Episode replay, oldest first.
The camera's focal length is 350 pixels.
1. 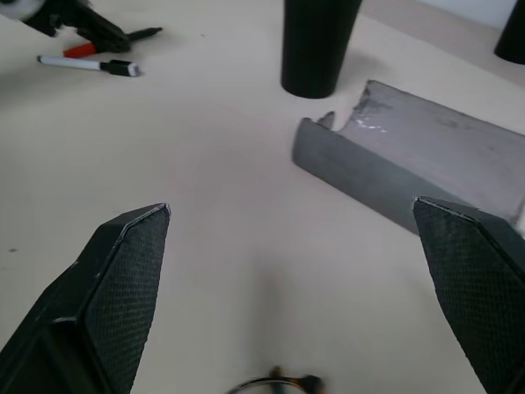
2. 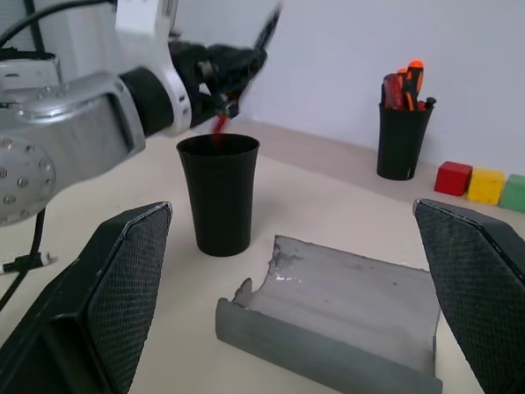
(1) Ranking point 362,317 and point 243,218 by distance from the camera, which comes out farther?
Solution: point 243,218
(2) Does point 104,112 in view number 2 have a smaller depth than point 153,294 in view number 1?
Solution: no
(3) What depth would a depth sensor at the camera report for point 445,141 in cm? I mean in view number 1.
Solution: roughly 28.0 cm
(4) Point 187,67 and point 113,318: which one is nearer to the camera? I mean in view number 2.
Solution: point 113,318
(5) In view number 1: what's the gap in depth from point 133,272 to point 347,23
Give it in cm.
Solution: roughly 24.0 cm
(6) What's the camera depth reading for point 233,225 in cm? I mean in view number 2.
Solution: roughly 34.9 cm
